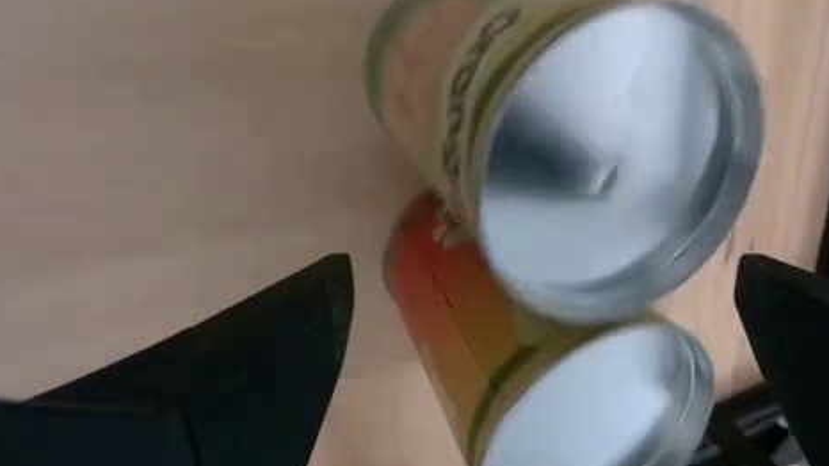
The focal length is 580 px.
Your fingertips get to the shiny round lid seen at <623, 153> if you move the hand 14 mm right, 20 mm up and 14 mm forward.
